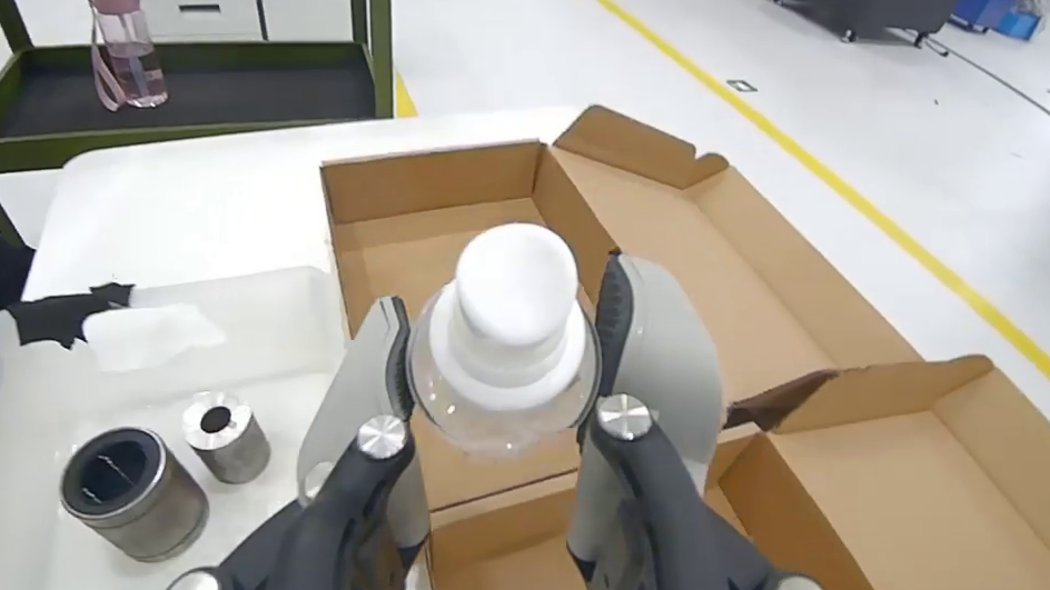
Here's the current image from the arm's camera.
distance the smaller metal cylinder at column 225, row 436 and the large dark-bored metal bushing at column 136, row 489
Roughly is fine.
2 inches.
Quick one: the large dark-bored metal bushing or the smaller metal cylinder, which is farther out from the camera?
The smaller metal cylinder.
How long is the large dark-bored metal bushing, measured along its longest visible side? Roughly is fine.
3 inches.
